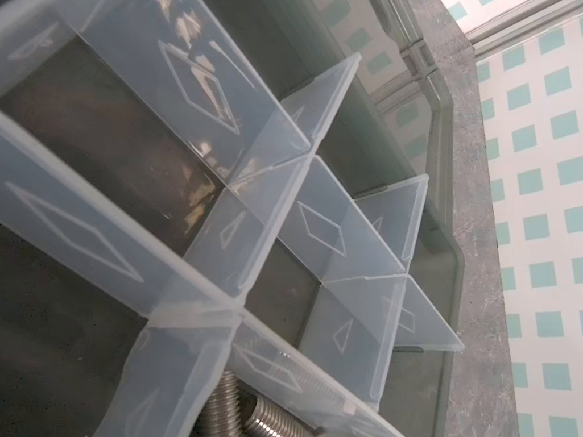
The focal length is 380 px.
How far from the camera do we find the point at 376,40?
31.4cm

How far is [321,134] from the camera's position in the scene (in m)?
0.146

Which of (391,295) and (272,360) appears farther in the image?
(391,295)

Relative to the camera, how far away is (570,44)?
487 millimetres

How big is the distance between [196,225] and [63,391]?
70mm

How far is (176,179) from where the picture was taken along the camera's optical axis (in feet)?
0.538

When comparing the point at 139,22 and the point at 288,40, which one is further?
the point at 288,40

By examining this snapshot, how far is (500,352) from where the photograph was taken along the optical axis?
408mm

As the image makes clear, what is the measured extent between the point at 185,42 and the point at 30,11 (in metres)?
0.049

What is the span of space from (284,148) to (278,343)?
6.7 centimetres

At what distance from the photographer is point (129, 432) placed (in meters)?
0.107

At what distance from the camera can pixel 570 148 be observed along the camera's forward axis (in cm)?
46.3

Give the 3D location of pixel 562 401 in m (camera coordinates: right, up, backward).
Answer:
(0.335, -0.211, -0.418)

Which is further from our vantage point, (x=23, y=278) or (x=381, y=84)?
(x=381, y=84)

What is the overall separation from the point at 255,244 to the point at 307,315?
90mm

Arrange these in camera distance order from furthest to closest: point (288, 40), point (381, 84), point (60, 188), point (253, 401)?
point (381, 84) → point (288, 40) → point (253, 401) → point (60, 188)

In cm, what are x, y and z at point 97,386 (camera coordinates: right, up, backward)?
(-6.2, -5.1, -12.9)

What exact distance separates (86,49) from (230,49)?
0.195 ft

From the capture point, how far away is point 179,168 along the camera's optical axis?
16.6cm

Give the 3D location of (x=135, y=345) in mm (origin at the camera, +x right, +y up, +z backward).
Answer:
(-53, -42, -137)

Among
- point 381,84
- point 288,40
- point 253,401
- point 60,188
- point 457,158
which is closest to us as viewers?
point 60,188

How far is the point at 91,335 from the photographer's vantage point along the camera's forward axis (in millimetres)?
132

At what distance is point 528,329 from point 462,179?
8.66 inches
